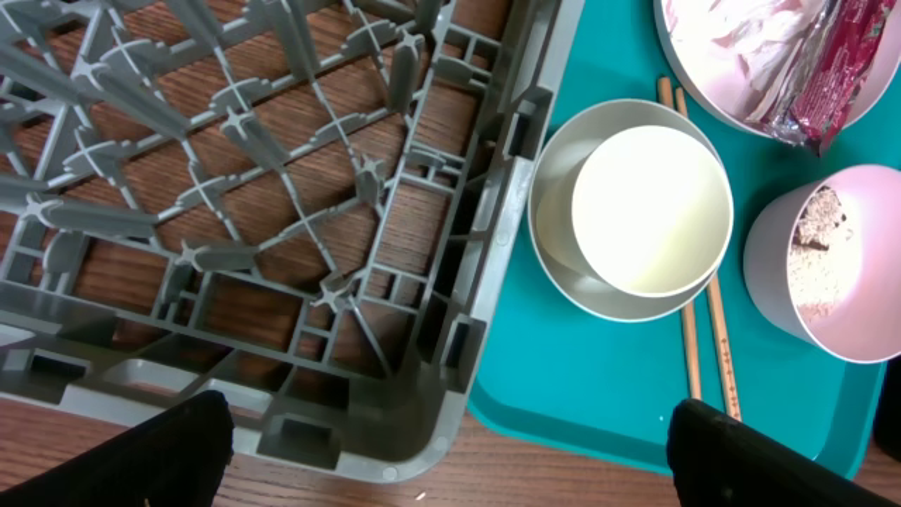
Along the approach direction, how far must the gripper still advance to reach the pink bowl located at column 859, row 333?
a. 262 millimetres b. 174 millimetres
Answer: b
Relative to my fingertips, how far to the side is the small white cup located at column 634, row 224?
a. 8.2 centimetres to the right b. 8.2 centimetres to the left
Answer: a
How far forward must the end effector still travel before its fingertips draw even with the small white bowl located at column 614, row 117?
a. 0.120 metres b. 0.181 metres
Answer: b
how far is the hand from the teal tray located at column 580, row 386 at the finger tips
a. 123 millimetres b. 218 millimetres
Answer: b
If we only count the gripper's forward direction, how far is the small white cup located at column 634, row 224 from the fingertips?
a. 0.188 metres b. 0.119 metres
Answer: b
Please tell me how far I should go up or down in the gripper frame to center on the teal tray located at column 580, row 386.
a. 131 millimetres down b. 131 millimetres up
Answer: a
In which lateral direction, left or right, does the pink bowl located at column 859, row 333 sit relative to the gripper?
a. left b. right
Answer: b
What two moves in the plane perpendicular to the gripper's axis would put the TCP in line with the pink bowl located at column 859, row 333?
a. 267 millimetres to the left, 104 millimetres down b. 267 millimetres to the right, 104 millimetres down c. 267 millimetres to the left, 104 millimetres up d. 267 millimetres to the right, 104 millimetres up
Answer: b
